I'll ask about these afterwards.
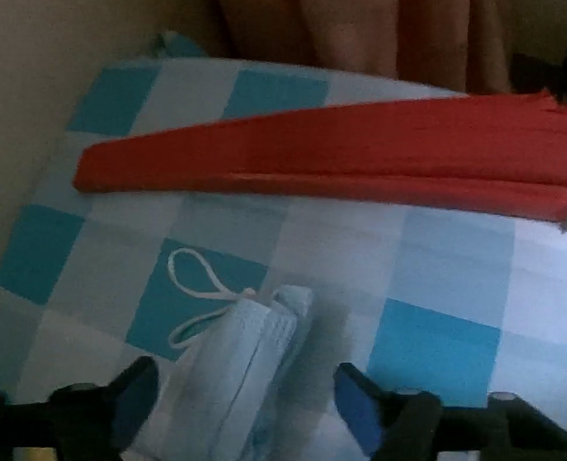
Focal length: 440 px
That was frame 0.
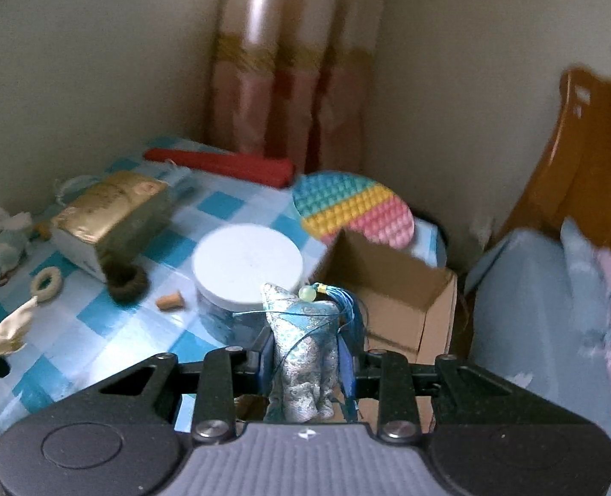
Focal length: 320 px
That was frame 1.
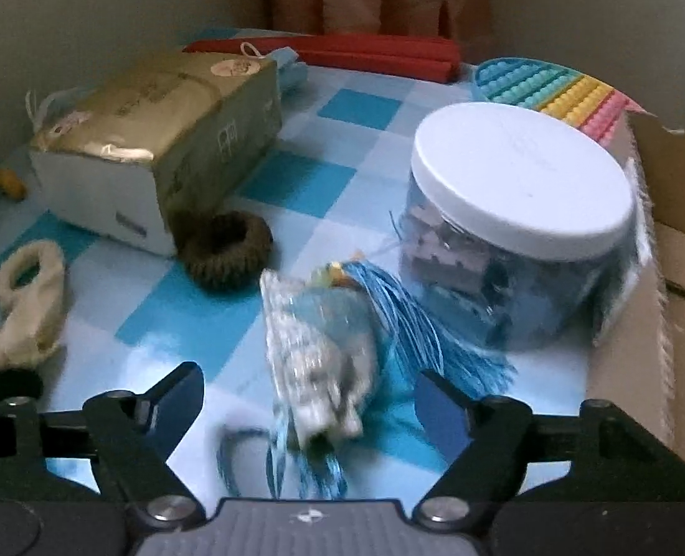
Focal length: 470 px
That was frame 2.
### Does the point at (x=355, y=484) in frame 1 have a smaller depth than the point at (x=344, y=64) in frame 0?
yes

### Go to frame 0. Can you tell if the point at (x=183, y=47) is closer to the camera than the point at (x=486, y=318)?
no

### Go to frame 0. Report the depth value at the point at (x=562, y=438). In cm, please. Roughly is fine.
7 cm

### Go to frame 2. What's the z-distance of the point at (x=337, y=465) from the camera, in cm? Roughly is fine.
15 cm

